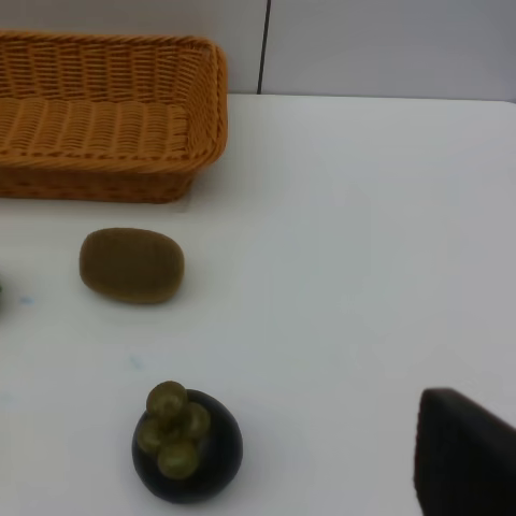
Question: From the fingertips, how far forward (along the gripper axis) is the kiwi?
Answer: 321 mm

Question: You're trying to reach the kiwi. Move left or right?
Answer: left

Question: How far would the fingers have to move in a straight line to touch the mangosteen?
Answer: 238 mm

